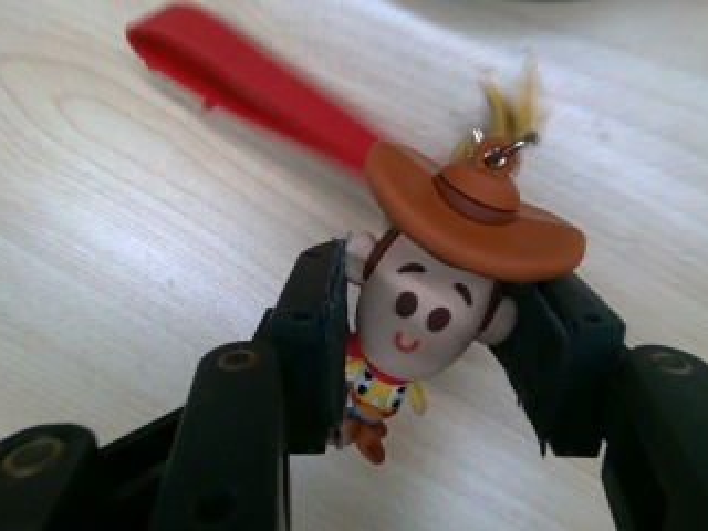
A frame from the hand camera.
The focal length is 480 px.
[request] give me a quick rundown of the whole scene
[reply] A dark two-jaw gripper is closed around the head of a small cowboy figurine keychain with a brown hat. A red strap and a metal ring are attached to it. The surface behind is light, wood-grained and mostly clear.
[request] Estimate depth: the small cowboy figurine keychain at pixel (428, 302).
[reply] roughly 86 millimeters
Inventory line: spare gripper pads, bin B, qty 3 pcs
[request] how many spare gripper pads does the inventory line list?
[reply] 3 pcs
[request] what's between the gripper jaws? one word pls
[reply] Keychain
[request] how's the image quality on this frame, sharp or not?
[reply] Somewhat soft and grainy
